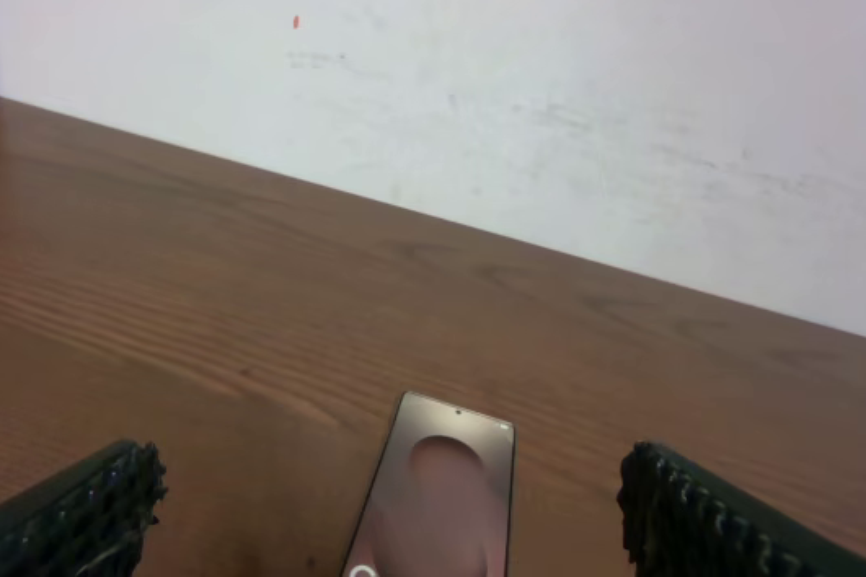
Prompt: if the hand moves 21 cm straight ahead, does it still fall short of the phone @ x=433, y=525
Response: Nope.

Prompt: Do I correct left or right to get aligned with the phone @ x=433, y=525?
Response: Right.

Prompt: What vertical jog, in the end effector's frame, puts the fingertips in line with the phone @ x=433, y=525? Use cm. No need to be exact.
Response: Down 16 cm.

